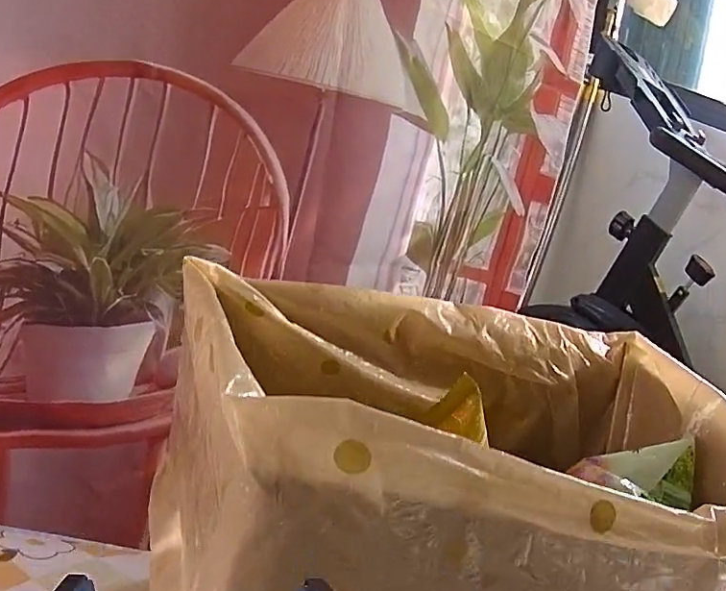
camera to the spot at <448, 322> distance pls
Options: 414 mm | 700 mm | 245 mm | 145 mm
414 mm

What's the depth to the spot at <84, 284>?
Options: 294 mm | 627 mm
627 mm

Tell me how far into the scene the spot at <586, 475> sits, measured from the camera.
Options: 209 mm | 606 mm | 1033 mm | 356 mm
356 mm

